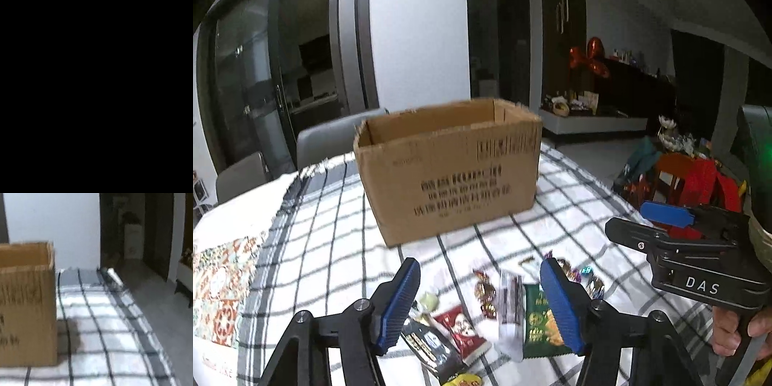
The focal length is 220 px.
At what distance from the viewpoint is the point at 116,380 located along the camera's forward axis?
0.926 feet

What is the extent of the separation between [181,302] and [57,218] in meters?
1.614

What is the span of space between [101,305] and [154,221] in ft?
9.696

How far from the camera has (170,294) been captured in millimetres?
2477

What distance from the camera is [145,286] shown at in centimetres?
261.5

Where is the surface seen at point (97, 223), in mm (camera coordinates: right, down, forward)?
(27, -435, 1401)

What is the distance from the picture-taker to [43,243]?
1.175 feet

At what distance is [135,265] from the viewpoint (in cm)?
337.8

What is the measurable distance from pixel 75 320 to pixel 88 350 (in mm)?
94

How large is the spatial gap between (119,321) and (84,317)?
0.230 ft

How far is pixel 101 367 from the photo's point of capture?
305 mm

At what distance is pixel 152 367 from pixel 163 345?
4.452 feet

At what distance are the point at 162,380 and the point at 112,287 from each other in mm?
330

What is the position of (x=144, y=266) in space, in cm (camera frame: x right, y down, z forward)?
(76.2, -37.4, 337.7)

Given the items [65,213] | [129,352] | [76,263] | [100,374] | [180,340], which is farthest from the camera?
[180,340]

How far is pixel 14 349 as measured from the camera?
0.269 metres

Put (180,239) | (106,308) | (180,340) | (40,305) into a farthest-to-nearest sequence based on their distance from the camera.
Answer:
(180,239) > (180,340) > (106,308) > (40,305)

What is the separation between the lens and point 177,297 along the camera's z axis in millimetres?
2438

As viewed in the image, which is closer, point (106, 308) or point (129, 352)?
point (129, 352)

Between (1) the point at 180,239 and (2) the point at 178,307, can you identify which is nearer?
(2) the point at 178,307

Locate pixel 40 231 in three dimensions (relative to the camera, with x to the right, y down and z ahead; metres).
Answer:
(-0.338, -0.382, 1.361)

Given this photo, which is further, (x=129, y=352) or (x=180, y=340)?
(x=180, y=340)

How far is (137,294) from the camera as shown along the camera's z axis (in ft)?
7.742
